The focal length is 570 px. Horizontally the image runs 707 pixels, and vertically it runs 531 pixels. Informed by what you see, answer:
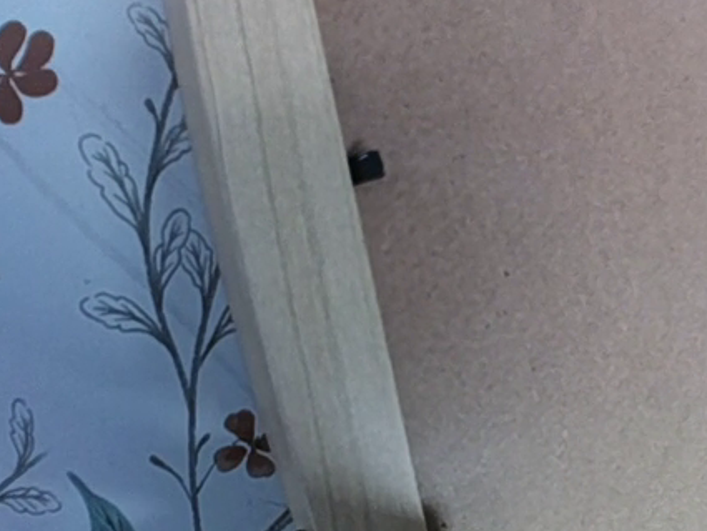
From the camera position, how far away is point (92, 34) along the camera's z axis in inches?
3.35

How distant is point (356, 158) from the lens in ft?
0.309

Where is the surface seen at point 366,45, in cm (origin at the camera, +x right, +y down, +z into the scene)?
(0.2, -3.8, 9.4)

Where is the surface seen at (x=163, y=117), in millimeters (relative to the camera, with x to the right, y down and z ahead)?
(-32, -25, 91)

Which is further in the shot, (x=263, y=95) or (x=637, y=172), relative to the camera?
(x=637, y=172)

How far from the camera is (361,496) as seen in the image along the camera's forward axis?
0.085m

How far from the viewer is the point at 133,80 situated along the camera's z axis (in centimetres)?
8.9

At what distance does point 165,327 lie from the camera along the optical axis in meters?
0.094

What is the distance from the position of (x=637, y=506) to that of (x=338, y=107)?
0.387 feet

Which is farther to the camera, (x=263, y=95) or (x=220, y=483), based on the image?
(x=220, y=483)

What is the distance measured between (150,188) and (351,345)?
43mm

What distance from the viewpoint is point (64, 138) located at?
0.085 m

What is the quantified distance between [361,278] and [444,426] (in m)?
0.037

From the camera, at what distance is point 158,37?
9.0cm

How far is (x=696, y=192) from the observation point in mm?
122

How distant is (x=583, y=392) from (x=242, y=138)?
0.086m

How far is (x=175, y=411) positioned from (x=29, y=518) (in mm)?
36

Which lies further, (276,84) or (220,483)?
(220,483)

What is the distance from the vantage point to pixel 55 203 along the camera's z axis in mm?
85

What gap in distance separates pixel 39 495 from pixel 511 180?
0.348 feet

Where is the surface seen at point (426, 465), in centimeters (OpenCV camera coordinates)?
(1.4, 3.8, 10.2)
